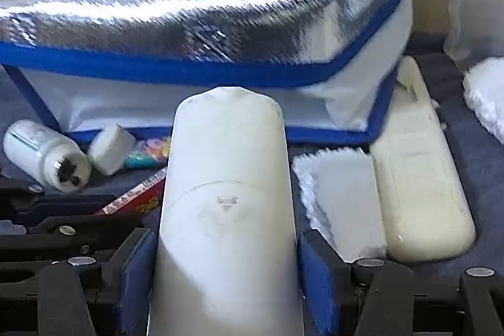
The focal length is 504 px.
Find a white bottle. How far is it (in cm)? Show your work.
Pixel: (228, 184)
Edge pixels: (159, 233), (295, 233)
Size in the image = 295 - 159 = 136 px
Real size: about 3.5 cm
Depth = focal length * real size / size in the image = 504 * 3.5 / 136 = 13.0 cm
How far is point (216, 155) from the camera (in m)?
0.145
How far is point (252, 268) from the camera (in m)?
0.114
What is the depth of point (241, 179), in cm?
13.5
